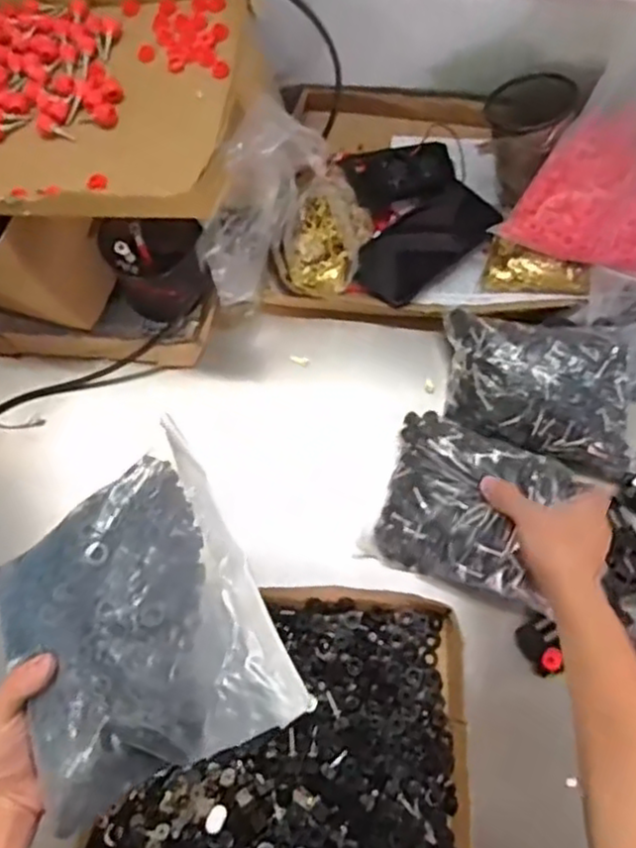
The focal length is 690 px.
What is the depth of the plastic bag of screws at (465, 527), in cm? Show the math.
Edge pixels: (399, 432), (580, 489)
Physical size: about 17.9 cm
Apparent size = sqrt((580 - 399)^2 + (489 - 432)^2) = 190 px
Depth = focal length * physical size / apparent size = 690 * 17.9 / 190 = 65.0 cm
